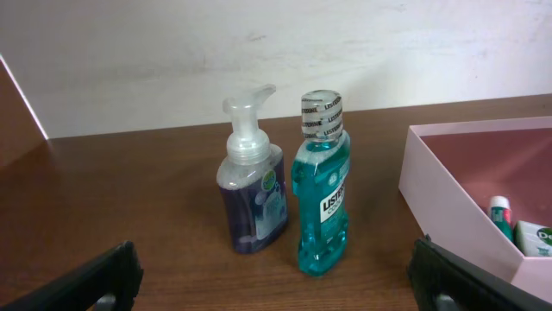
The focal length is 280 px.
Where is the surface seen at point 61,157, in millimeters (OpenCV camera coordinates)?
(-431, 3, 556)

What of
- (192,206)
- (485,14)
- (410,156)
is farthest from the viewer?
(485,14)

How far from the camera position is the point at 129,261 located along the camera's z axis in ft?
0.29

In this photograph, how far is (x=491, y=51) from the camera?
55.8 cm

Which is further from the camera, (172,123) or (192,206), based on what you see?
(172,123)

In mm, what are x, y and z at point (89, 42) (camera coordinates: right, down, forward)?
(-370, -223, 547)

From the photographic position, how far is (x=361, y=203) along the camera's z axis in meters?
0.36

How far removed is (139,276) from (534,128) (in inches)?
16.77

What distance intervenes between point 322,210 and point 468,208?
0.11 m

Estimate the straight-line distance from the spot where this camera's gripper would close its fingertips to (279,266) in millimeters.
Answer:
211

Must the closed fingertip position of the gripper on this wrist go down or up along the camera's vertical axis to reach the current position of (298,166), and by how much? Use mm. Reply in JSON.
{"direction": "up", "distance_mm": 26}

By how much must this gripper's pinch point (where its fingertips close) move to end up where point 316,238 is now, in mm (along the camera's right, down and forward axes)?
(36, 38, 151)

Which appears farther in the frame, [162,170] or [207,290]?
[162,170]

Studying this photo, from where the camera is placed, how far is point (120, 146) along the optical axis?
0.57m

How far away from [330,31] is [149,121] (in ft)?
1.43

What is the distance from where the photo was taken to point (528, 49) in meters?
0.56

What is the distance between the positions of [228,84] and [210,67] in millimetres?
48

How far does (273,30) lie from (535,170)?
0.46 m

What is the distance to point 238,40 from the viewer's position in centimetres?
54.7

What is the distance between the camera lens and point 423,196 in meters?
0.30

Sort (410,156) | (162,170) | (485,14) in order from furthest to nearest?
(485,14) > (162,170) > (410,156)

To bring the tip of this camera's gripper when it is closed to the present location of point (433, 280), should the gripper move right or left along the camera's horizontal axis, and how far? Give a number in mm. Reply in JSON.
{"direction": "right", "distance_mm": 47}

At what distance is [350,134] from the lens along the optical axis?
0.53 metres

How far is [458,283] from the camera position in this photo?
0.233ft

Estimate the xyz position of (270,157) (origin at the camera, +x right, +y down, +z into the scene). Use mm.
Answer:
(-6, 2, 277)

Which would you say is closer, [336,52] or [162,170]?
[162,170]

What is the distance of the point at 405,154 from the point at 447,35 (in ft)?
1.15
